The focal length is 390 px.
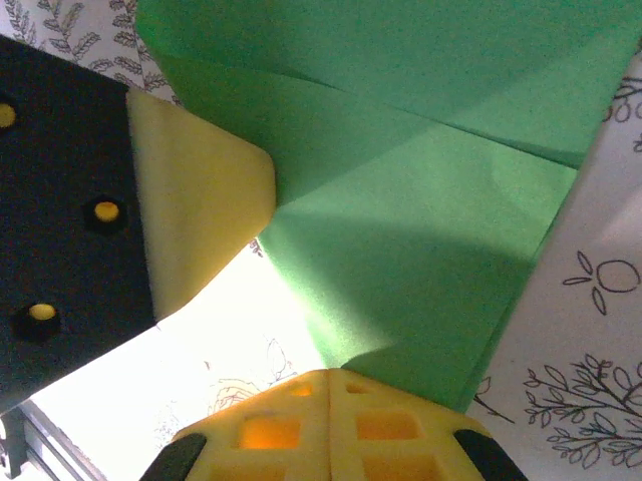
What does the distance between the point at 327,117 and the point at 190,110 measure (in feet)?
0.12

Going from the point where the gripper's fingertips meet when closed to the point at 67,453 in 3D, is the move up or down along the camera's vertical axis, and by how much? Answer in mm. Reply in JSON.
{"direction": "down", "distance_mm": 87}

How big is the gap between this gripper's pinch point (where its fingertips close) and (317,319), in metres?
0.02

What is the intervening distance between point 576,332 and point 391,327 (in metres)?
0.03

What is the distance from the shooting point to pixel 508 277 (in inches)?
2.77

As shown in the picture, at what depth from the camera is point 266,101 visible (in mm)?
85

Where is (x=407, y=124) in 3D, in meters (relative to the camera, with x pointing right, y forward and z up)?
(0.015, 0.072, 0.021)

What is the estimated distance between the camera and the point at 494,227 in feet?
0.23

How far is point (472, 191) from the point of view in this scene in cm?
6.9

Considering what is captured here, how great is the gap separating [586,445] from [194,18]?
0.12 metres

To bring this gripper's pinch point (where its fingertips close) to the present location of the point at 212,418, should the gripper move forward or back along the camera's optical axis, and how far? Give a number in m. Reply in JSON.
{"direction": "back", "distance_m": 0.025}

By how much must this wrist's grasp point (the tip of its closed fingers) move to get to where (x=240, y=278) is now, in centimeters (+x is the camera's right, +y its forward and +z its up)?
(-2.4, 1.4, 2.5)

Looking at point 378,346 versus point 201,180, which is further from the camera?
point 378,346

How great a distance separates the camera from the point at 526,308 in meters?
0.07

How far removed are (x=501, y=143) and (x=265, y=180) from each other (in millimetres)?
46

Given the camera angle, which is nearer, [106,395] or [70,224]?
[70,224]

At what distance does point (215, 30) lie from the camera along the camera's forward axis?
0.09 metres

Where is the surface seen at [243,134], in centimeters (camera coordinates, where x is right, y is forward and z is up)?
(-1.9, 9.0, 2.4)

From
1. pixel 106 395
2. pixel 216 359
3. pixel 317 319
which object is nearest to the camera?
pixel 317 319

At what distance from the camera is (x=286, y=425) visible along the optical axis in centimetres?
7.1

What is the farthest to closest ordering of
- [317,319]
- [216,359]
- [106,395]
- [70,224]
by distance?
1. [106,395]
2. [216,359]
3. [317,319]
4. [70,224]

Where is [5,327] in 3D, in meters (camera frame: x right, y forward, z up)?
(-0.042, 0.051, -0.011)

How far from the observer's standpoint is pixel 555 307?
0.07 meters

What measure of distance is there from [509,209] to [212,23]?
74mm

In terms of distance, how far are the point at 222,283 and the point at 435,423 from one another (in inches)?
2.71

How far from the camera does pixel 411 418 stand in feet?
0.23

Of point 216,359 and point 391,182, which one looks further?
point 216,359
